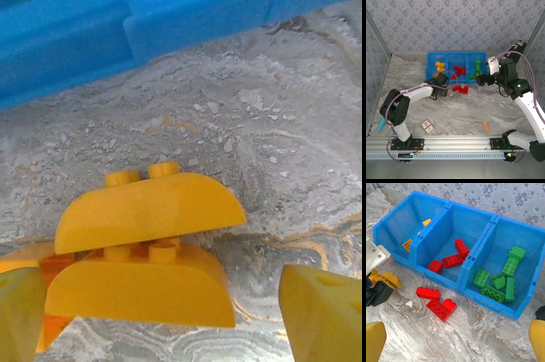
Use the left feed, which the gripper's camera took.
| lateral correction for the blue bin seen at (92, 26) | Left. |
